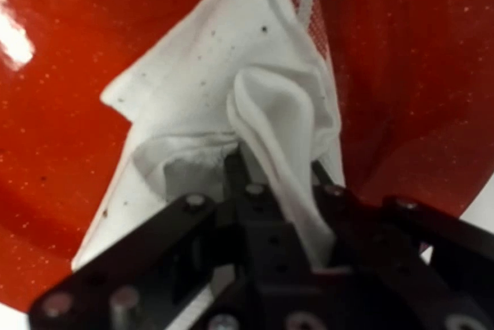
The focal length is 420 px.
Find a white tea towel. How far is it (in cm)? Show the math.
Pixel: (229, 85)
Edges: (103, 101), (336, 98)
Size in pixels = √((336 - 103)² + (101 - 98)²) = 233 px
True size ≈ 9.2 cm
Distance = focal length · true size / size in pixels = 420 · 9.2 / 233 = 16.6 cm
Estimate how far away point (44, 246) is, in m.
0.206
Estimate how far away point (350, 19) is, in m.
0.169
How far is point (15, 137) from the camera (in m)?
0.196
